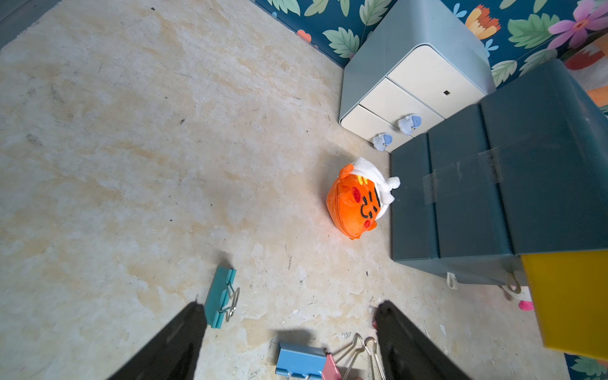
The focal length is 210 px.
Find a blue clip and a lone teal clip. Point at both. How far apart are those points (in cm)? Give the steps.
Blue clip: at (300, 360), depth ≈ 22.4 cm
Lone teal clip: at (219, 297), depth ≈ 21.2 cm
Gap across the image ≈ 10.6 cm
Depth gap = 22.4 - 21.2 = 1.2 cm
Distance = √(gap across the image² + depth gap²) = √(10.6² + 1.2²) = 10.7 cm
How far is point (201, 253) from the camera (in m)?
0.233
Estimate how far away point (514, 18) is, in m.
0.350
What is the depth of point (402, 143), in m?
0.396
